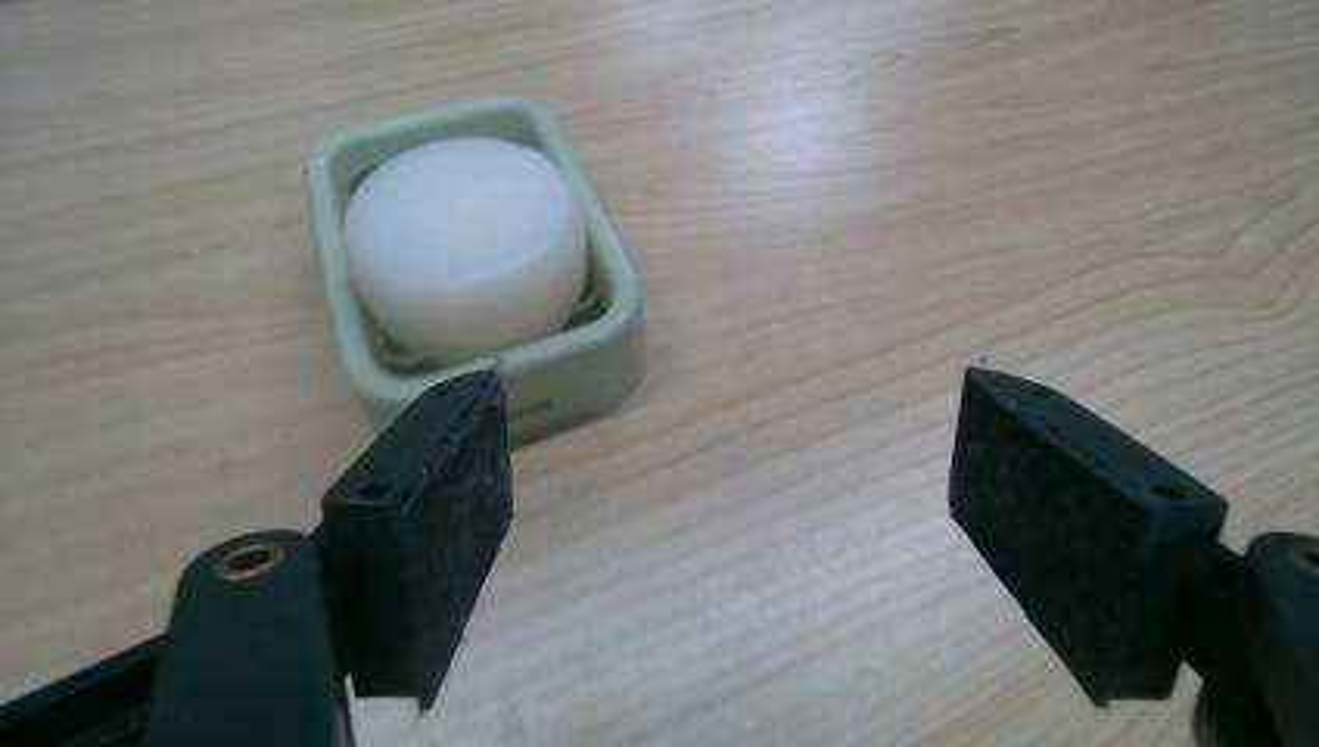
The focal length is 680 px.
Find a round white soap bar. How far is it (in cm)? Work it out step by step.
Position in the image: (465, 241)
Endpoints: (351, 281), (581, 212)
Span in pixels = √((581 − 351)² + (281 − 212)²) = 240 px
True span ≈ 6.4 cm
Depth = focal length × true span ÷ span in pixels = 680 × 6.4 ÷ 240 = 18.1 cm
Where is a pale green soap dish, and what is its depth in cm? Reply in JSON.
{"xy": [598, 356], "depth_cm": 18.6}
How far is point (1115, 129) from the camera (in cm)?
29.6
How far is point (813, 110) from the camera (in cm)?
29.7
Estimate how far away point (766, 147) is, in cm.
28.1
